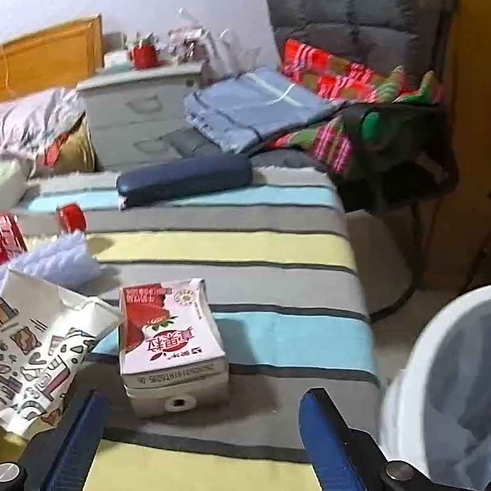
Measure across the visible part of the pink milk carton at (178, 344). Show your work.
Physical size: about 4.9 cm
Edges: (119, 354), (221, 338)
Size in the image = sqrt((221 - 119)^2 + (354 - 338)^2) = 103 px
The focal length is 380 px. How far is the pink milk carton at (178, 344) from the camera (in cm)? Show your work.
Distance from the camera = focal length * physical size / size in the image = 380 * 4.9 / 103 = 18.1 cm
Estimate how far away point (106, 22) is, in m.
1.234
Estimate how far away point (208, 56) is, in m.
1.151
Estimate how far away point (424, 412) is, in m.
0.149
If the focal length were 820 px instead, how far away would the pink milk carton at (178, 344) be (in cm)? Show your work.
Distance from the camera = focal length * physical size / size in the image = 820 * 4.9 / 103 = 39.0 cm
